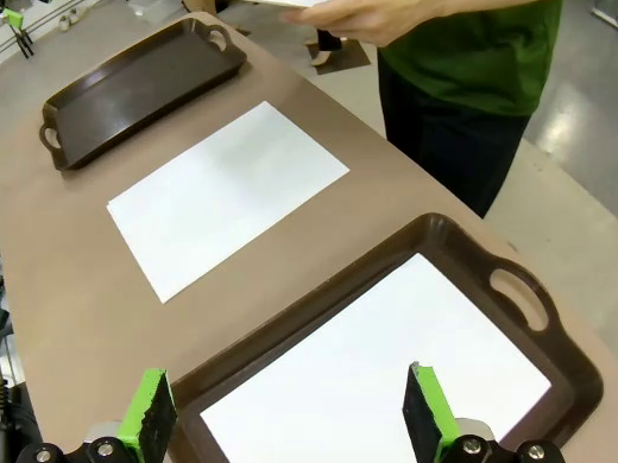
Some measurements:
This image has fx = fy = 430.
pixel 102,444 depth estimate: 8.7 cm
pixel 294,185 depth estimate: 56.6 cm
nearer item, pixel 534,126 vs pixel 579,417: pixel 579,417
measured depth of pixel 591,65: 195.8 cm
